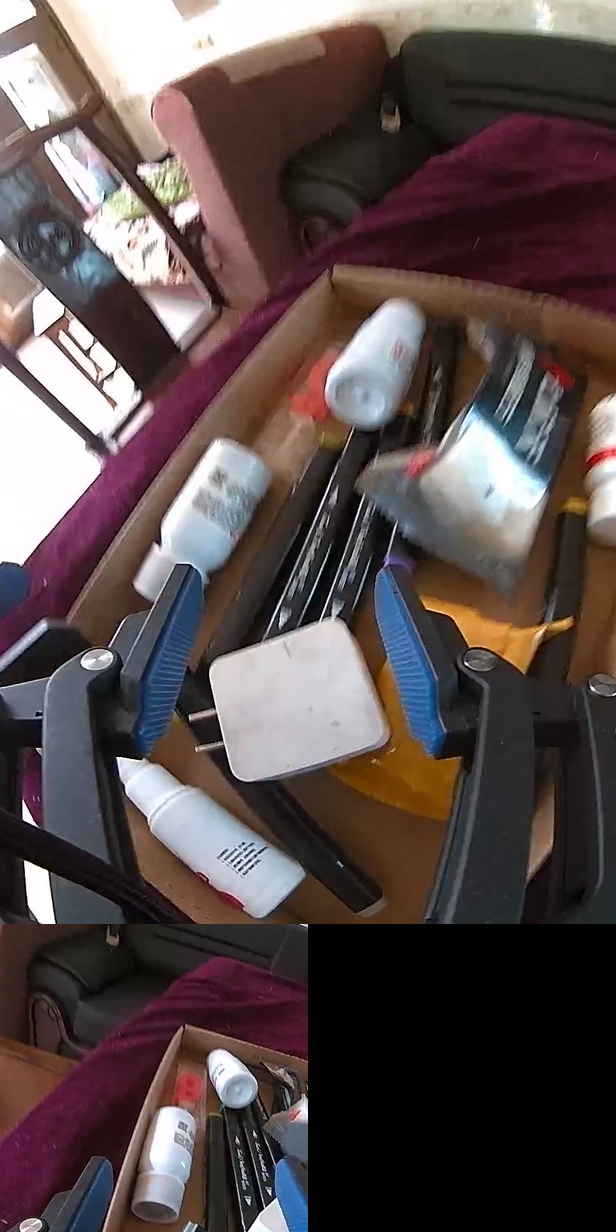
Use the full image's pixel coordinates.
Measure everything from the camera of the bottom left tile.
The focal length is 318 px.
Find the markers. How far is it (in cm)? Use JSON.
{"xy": [240, 1147], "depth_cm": 22.9}
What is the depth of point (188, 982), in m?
0.511
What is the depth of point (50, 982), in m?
1.162
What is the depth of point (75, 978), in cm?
114.9
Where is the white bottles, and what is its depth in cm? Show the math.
Position in the image: (169, 1147)
Edges: (140, 1160), (190, 1169)
Apparent size = sqrt((190 - 140)^2 + (1169 - 1160)^2) = 51 px
Physical size ≈ 3.2 cm
Distance = focal length * physical size / apparent size = 318 * 3.2 / 51 = 20.0 cm
